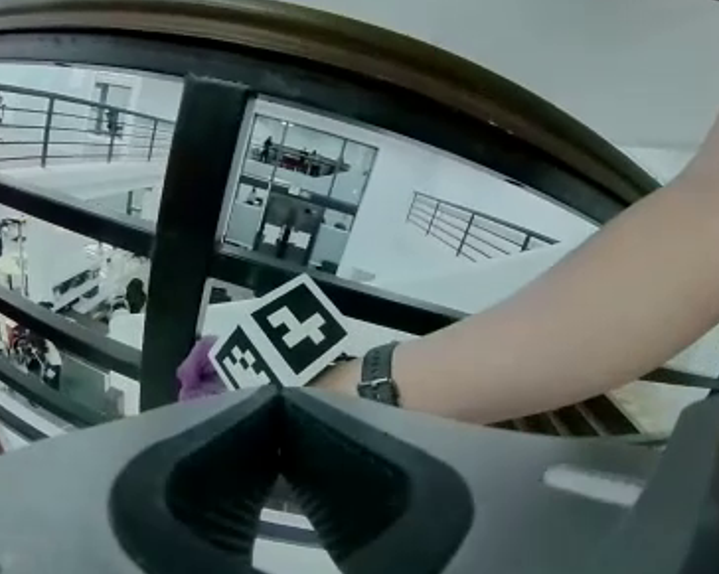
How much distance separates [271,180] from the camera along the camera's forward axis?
7.203 m

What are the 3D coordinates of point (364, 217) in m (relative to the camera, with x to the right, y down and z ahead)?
(0.168, -1.794, 7.804)

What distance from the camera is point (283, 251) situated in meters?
7.971

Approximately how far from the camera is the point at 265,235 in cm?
771.6

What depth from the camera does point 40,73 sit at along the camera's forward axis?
7.982 ft

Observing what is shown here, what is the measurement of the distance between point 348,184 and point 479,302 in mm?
6254

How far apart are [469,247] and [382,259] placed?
10.956ft

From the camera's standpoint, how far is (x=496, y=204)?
4781 mm

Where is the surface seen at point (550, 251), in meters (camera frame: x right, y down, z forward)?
(1.385, -0.215, 2.111)

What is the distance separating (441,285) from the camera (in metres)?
2.043

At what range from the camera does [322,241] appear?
8.075 metres

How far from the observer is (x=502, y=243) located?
4.331m

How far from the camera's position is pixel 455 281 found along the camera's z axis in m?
2.049

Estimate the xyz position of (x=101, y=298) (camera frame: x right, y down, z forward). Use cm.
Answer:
(-434.0, 36.3, 392.0)
